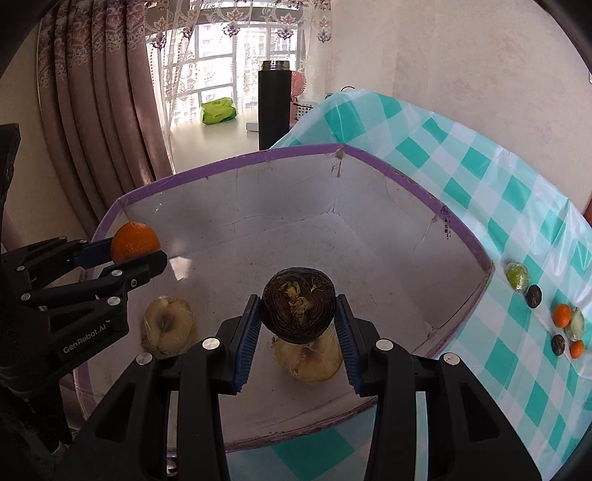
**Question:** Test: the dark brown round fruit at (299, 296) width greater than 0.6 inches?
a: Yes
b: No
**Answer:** a: Yes

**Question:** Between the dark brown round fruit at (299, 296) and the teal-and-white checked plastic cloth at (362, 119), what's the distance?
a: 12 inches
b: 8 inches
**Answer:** a: 12 inches

